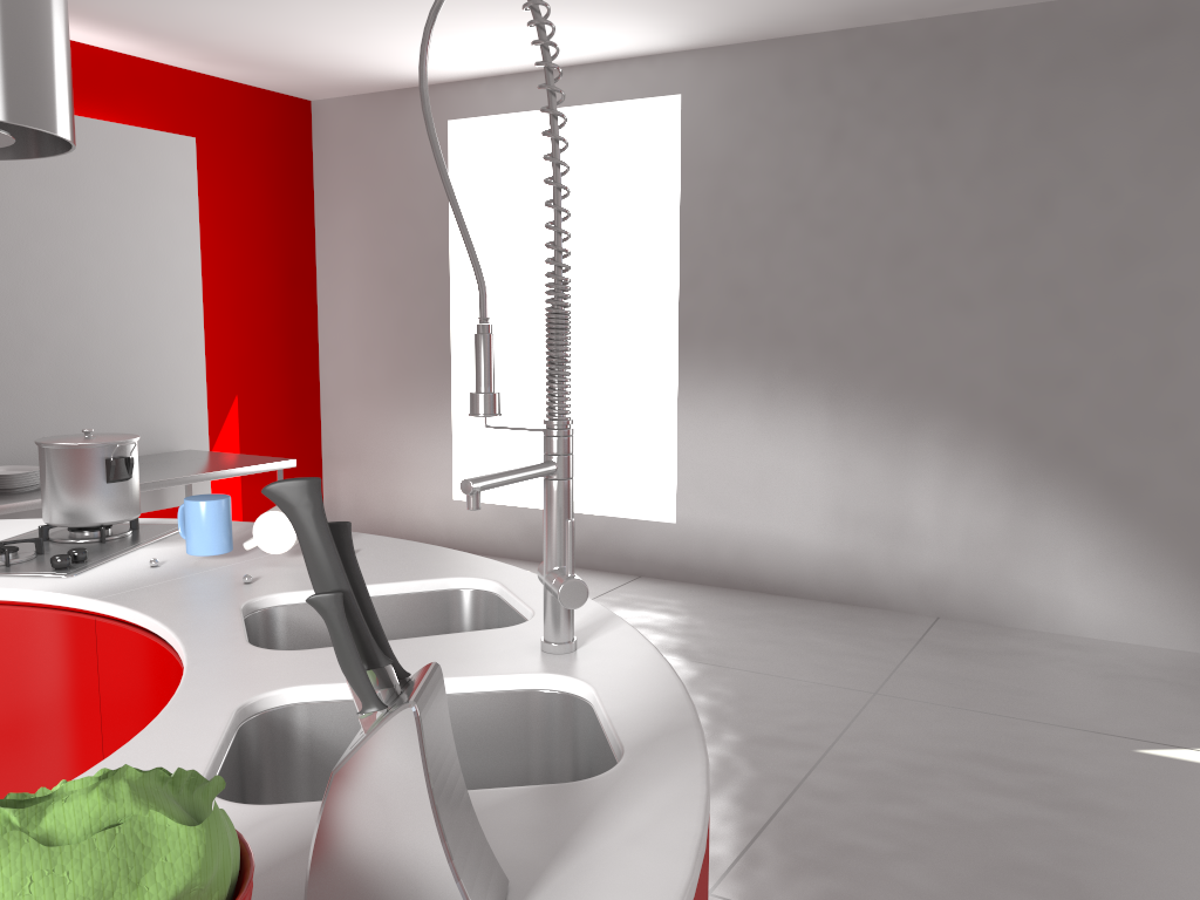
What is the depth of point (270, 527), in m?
1.87
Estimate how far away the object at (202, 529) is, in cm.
189.0
